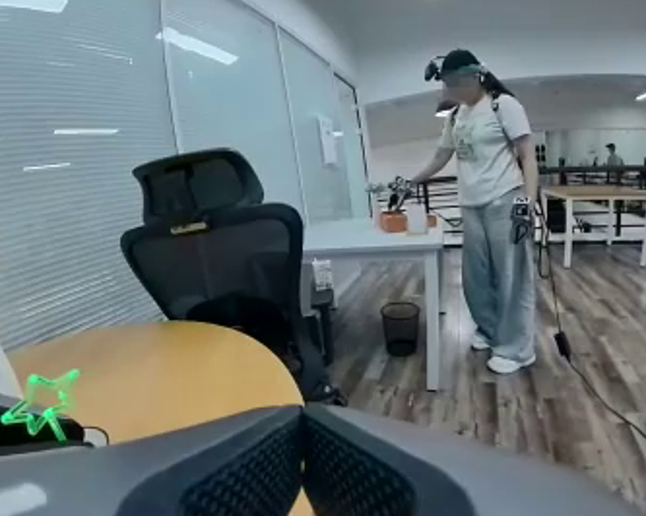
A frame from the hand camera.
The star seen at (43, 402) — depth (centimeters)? ~37 centimetres
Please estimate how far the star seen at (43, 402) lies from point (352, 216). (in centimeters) ~313 centimetres
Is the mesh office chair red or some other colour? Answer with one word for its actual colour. Black
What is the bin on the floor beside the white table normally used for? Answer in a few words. Holding rubbish
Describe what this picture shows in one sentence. A person with gear on their head and hands stands at a white table in an office-like room, with a black mesh chair and a round wooden-topped table nearer the camera.
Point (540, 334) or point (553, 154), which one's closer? point (540, 334)
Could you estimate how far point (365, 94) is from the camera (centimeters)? ~386 centimetres
